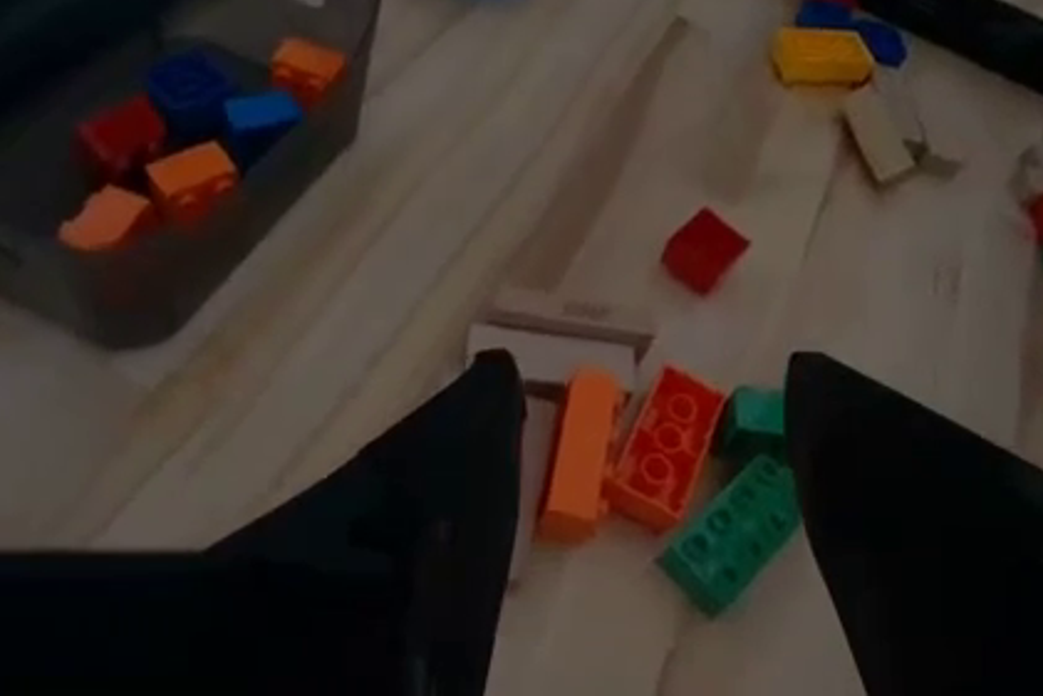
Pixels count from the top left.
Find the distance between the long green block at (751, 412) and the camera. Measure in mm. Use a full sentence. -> The camera sees the long green block at (751, 412) at a depth of 347 millimeters.
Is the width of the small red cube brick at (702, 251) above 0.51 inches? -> yes
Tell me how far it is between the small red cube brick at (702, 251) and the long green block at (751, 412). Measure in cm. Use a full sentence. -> Between the small red cube brick at (702, 251) and the long green block at (751, 412), the distance is 9.4 centimeters.
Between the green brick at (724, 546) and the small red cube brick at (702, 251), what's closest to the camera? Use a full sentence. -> Of the green brick at (724, 546) and the small red cube brick at (702, 251), the shallower in depth is the green brick.
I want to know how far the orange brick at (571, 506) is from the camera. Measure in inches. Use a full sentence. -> In camera coordinates, the orange brick at (571, 506) has a depth of 12.0 inches.
